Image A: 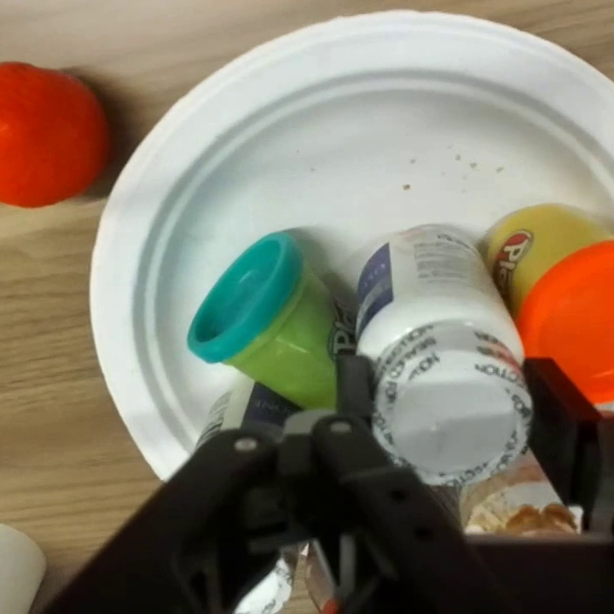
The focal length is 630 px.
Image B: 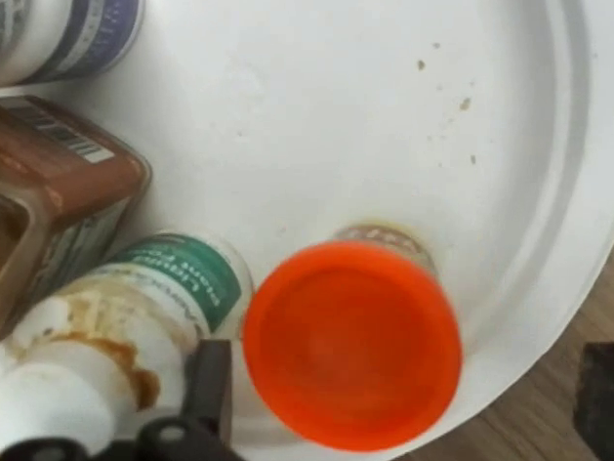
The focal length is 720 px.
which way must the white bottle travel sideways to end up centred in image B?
right
